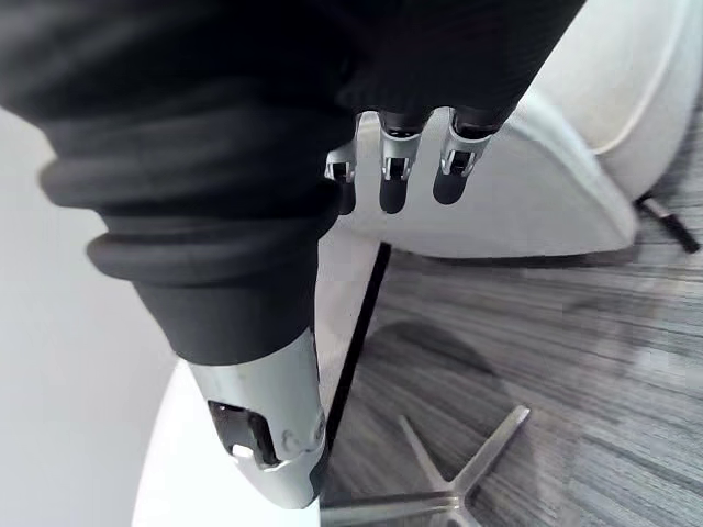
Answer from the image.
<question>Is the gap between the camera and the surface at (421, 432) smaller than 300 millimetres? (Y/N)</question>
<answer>N</answer>
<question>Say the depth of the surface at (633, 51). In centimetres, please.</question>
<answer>27.9 centimetres from the camera.</answer>
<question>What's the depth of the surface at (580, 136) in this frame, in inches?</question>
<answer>The camera is 11.7 inches from the surface at (580, 136).</answer>
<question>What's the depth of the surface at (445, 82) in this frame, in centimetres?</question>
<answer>I'd say 7.0 centimetres.</answer>
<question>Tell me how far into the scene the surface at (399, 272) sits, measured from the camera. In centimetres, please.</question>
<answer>Roughly 99.7 centimetres from the viewpoint.</answer>
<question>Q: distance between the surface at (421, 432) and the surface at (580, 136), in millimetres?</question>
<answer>The distance is about 692 millimetres.</answer>
